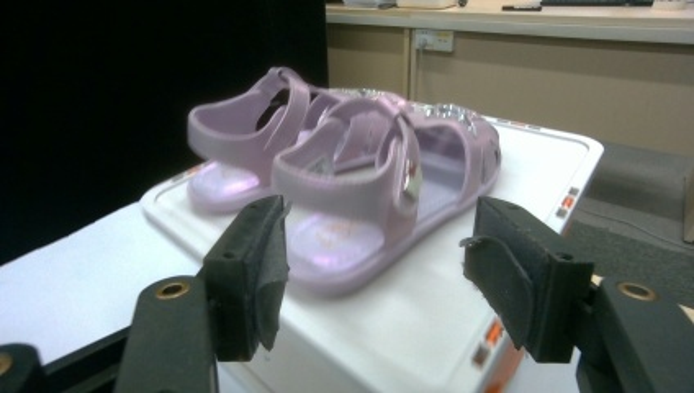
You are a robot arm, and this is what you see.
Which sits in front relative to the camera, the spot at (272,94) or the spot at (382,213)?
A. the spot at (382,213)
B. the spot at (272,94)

A

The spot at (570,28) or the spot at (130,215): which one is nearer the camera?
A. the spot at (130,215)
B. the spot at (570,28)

A

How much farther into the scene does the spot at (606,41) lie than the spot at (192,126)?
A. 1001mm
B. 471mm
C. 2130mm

A

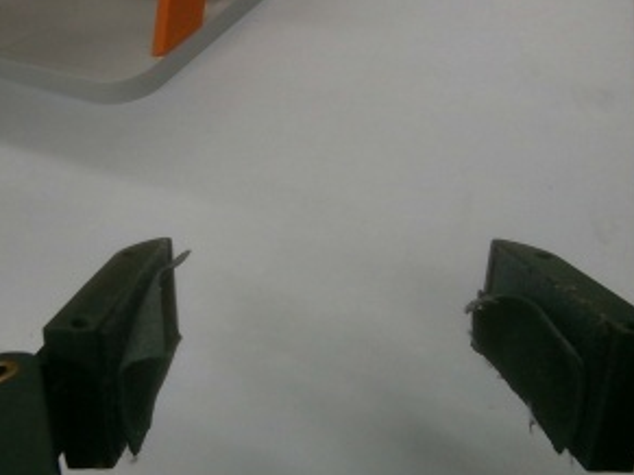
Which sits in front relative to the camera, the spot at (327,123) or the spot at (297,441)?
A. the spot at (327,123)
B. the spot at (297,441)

B

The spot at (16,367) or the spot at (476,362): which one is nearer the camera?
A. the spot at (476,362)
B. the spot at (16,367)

B

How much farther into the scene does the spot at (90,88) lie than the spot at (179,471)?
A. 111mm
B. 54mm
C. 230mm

A

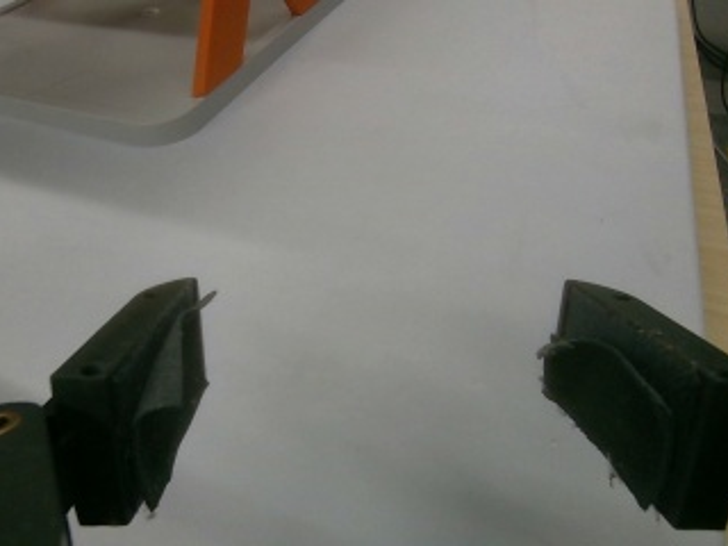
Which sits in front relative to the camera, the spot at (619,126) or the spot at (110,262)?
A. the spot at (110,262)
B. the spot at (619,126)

A

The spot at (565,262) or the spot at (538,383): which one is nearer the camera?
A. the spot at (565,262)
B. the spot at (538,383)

B

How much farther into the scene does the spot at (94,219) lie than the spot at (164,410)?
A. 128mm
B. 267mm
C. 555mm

A

